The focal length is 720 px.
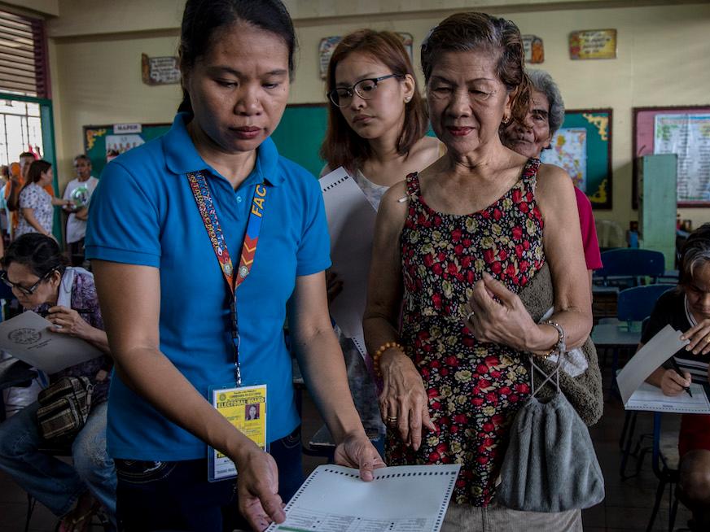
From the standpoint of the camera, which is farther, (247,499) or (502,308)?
(502,308)

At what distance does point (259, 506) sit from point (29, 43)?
1066 cm

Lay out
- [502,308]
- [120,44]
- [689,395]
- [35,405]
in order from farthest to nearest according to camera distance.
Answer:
1. [120,44]
2. [35,405]
3. [689,395]
4. [502,308]

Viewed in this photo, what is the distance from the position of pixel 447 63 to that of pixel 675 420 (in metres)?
3.89

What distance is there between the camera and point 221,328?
1332 millimetres

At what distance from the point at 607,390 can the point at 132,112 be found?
753 centimetres

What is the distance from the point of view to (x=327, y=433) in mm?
2812

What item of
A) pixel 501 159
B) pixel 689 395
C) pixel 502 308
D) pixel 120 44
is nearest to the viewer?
pixel 502 308

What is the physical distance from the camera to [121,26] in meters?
9.90

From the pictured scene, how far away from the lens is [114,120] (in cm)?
1026

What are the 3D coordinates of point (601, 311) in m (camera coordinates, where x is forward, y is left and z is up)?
(6.09, -2.10, -0.39)

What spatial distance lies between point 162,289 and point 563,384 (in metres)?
0.85

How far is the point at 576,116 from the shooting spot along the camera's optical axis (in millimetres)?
8469

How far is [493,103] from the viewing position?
1.57 meters

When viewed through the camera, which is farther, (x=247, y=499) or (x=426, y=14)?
(x=426, y=14)

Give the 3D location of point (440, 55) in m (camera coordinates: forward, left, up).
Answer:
(1.57, -0.19, 0.46)

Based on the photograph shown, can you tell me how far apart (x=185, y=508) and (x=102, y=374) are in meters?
1.74

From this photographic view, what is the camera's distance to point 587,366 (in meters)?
1.56

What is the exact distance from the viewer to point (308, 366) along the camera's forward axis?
1.48 meters

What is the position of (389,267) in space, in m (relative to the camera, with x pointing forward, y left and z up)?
(1.69, -0.08, 0.00)

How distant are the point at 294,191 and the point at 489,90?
49 cm

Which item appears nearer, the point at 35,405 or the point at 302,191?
the point at 302,191

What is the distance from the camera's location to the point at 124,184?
1246 mm
